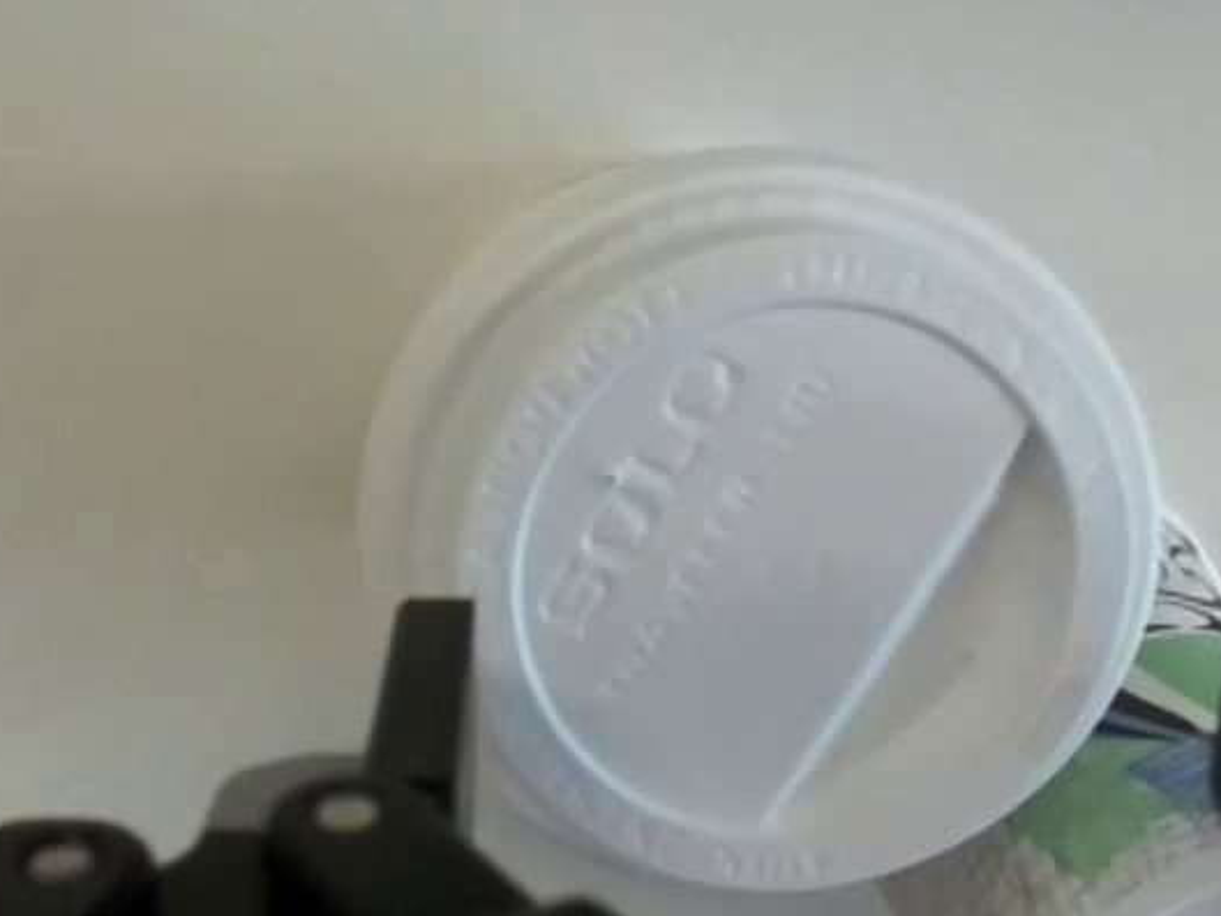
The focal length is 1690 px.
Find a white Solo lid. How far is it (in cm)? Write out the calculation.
Pixel: (760, 455)
Edge pixels: (558, 196), (980, 825)
Apparent size = sqrt((980 - 558)^2 + (825 - 196)^2) = 757 px
True size ≈ 8.6 cm
Depth = focal length * true size / apparent size = 1690 * 8.6 / 757 = 19.2 cm
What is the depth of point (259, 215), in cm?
29.7
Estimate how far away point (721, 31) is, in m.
0.291
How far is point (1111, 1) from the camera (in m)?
0.292
